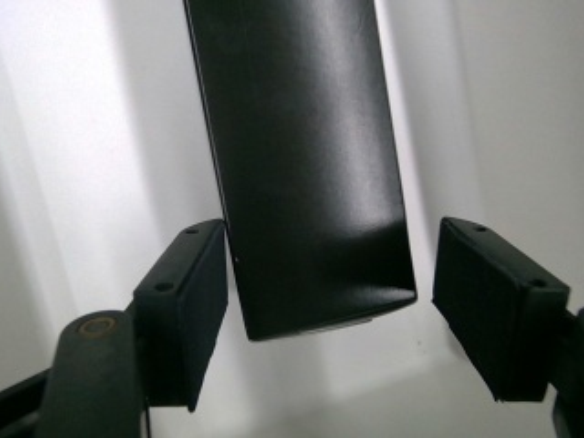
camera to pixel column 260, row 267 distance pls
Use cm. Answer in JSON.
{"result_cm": 8.7}

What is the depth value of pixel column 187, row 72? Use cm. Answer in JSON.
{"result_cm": 14.8}

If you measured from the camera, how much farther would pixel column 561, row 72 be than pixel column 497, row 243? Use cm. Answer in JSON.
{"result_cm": 4.3}

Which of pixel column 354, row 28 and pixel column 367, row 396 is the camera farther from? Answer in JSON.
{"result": "pixel column 367, row 396"}

